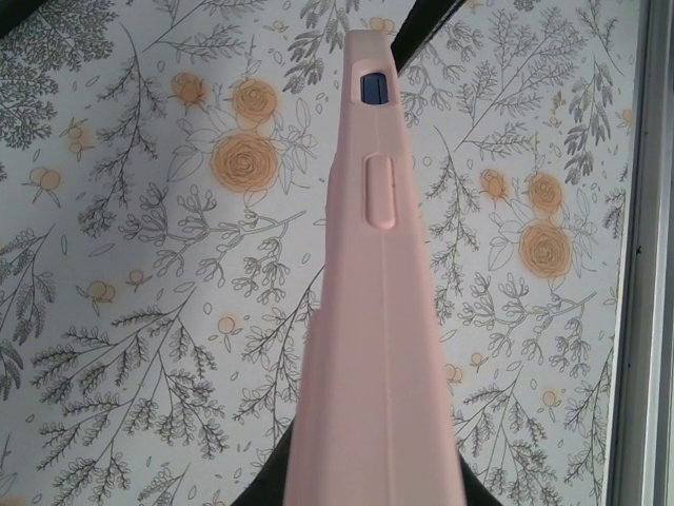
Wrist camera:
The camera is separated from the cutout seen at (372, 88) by 95 mm.
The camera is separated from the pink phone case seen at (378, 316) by 52 mm.
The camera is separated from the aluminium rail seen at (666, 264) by 315 mm.
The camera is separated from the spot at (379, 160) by 71 mm.
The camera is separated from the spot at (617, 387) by 292 mm.
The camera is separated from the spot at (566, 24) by 342 mm.
